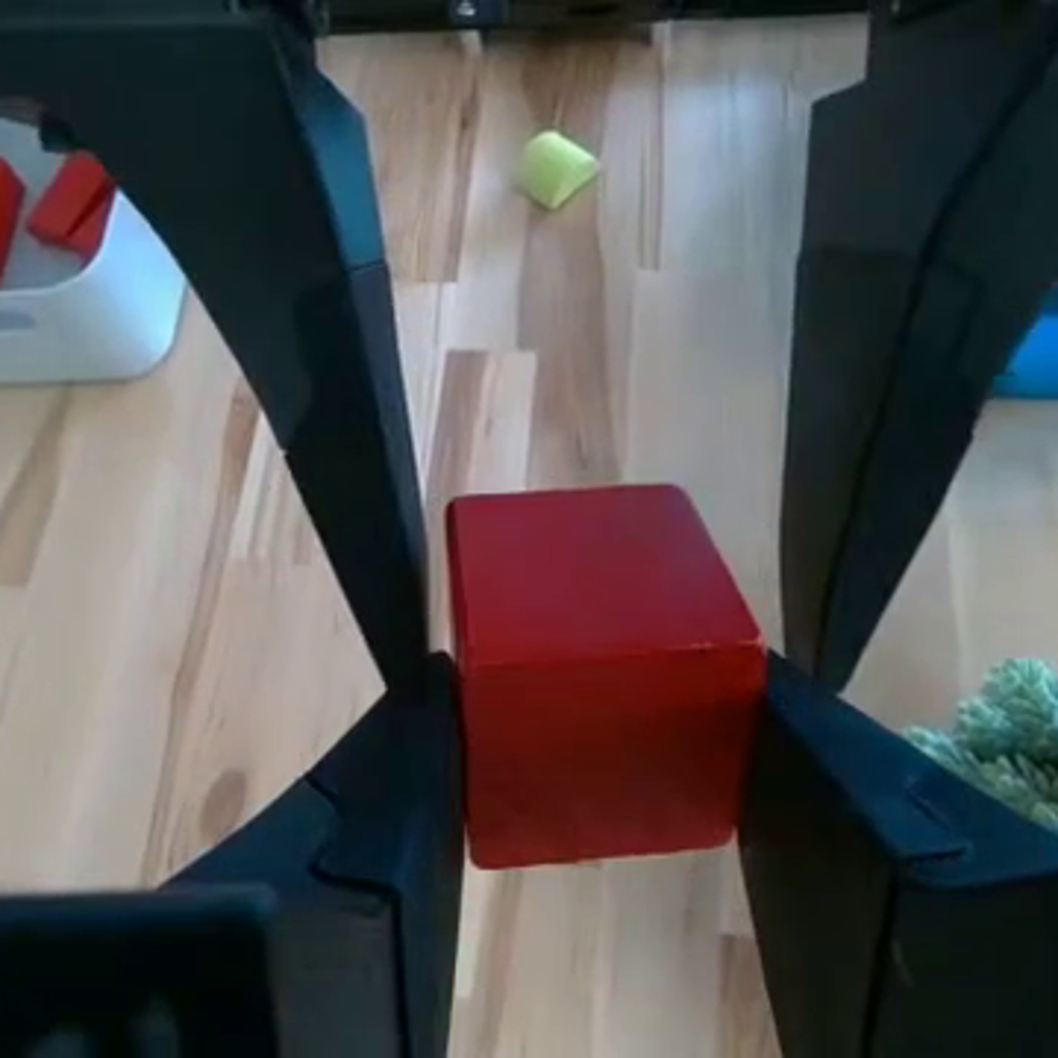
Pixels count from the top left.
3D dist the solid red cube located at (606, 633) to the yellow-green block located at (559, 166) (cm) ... 43.3
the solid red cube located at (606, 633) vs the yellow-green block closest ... solid red cube
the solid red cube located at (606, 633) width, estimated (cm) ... 3.0
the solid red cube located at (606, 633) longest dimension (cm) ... 4.2
